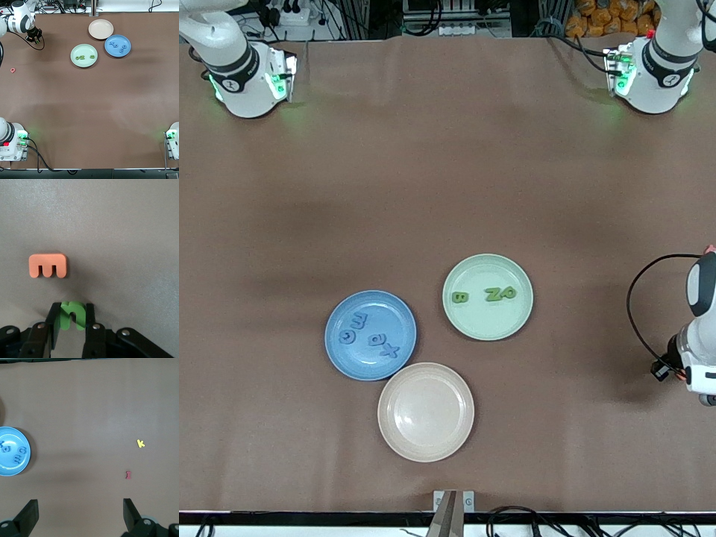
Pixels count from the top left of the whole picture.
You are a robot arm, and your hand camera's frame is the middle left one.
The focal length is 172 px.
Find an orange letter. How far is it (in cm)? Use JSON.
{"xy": [47, 265], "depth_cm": 14.6}
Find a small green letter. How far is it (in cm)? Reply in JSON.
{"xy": [74, 313], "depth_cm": 15.7}
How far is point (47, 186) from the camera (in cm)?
14.5
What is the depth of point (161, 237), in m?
0.149
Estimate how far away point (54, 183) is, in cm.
14.5
